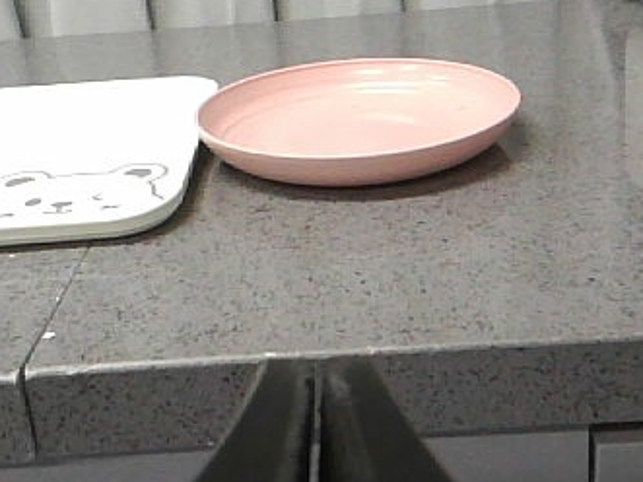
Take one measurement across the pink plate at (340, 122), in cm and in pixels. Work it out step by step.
Actual size ≈ 18.8 cm
Endpoints: (199, 122), (507, 122)
Size in pixels = 507 − 199 = 308 px
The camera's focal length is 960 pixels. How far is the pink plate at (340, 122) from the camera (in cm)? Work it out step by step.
Depth = focal length × actual size ÷ size in pixels = 960 × 18.8 ÷ 308 = 58.6 cm
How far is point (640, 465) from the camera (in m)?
0.408
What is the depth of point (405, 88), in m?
0.652
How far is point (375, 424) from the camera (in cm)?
9.8
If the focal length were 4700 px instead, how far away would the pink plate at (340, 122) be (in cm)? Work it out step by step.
Depth = focal length × actual size ÷ size in pixels = 4700 × 18.8 ÷ 308 = 286.9 cm
